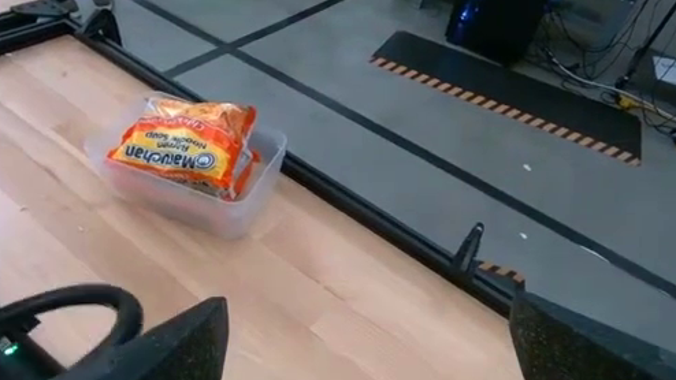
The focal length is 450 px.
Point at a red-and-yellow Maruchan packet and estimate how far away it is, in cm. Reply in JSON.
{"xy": [185, 140], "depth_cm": 45.3}
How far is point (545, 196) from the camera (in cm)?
195.8
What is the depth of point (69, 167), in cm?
52.2
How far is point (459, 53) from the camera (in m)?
2.724
